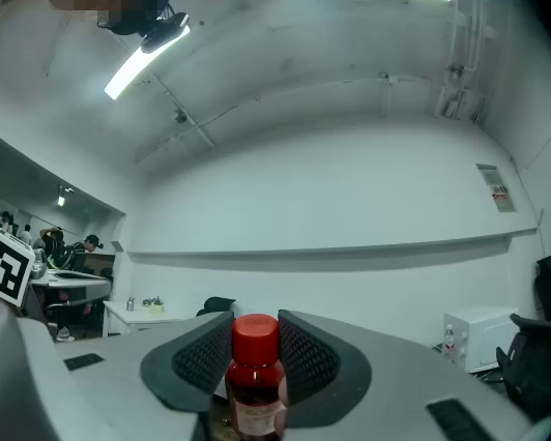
Between the point at [154, 297] and the point at [227, 296], the nearer to the camera turns out to be the point at [227, 296].
Straight-line distance, the point at [183, 230] to the point at [238, 335]: 1.90 meters.
Given the point at [183, 230] and the point at [122, 192], the farther one from the lens is the point at [122, 192].
The point at [238, 335] sits 0.08 meters from the camera.
From the viewpoint of this photo, the point at [383, 278] is 1.05 meters away.
